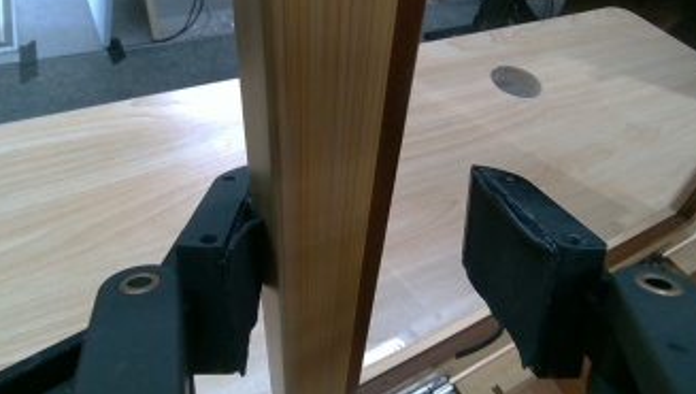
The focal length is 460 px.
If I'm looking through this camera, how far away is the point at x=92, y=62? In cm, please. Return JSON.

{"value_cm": 141.9}

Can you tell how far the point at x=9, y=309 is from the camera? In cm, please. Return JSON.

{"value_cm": 24.7}

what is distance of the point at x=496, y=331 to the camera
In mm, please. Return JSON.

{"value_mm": 196}

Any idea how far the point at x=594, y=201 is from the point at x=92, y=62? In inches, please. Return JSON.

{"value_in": 59.9}

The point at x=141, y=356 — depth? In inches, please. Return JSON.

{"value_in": 2.2}

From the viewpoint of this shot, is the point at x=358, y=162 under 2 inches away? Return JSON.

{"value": false}

